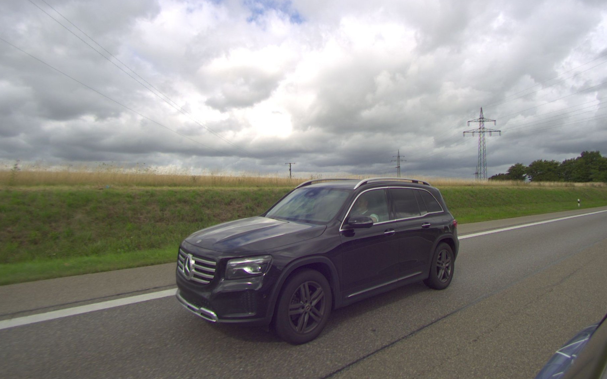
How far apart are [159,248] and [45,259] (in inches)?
97.9

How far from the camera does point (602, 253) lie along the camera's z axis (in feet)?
25.9

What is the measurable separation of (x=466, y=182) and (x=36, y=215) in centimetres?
3143

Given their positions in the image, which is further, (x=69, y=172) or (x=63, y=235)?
(x=69, y=172)

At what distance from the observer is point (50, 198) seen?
8.87m

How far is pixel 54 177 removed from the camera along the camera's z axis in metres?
11.5

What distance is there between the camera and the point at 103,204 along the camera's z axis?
30.9ft

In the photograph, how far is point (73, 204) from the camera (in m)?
9.00

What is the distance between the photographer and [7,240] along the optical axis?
292 inches

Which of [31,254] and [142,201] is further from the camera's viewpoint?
[142,201]

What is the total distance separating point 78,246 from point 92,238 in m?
0.44

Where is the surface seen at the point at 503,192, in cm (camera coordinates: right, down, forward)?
(1787, 28, 2948)

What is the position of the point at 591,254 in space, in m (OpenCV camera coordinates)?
(6.78, 1.47, 7.80)

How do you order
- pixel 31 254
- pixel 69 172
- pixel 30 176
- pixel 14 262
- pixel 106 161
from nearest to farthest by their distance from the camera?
pixel 14 262
pixel 31 254
pixel 30 176
pixel 69 172
pixel 106 161

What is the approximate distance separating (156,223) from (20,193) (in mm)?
3408

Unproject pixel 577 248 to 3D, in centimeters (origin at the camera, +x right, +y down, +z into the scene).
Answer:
(704, 146, 852)

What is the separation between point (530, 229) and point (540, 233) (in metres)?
1.46

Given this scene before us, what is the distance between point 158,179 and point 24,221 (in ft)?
17.5

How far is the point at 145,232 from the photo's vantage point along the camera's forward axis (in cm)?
930

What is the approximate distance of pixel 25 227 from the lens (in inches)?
310

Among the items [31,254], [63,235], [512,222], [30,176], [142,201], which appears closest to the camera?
[31,254]

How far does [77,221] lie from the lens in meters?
8.66

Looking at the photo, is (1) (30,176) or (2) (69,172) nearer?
(1) (30,176)
